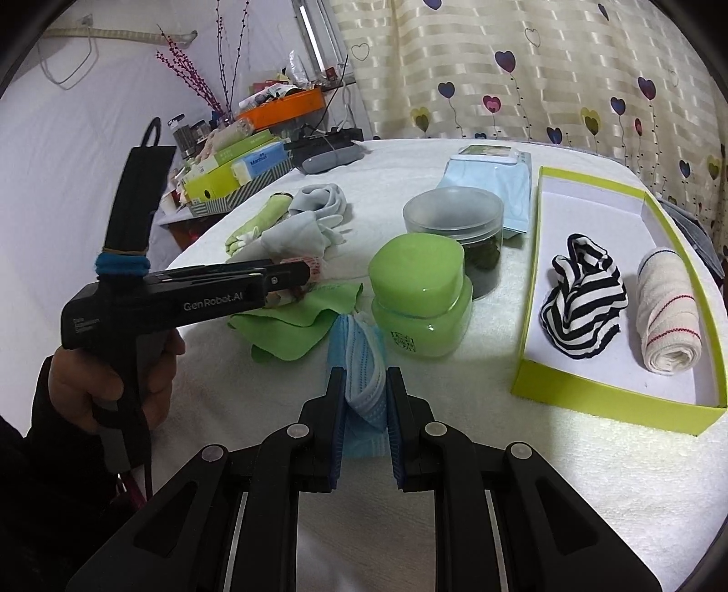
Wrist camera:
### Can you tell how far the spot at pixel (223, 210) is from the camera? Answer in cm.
57.3 centimetres

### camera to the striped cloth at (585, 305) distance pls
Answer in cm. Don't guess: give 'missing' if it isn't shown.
11.4 centimetres

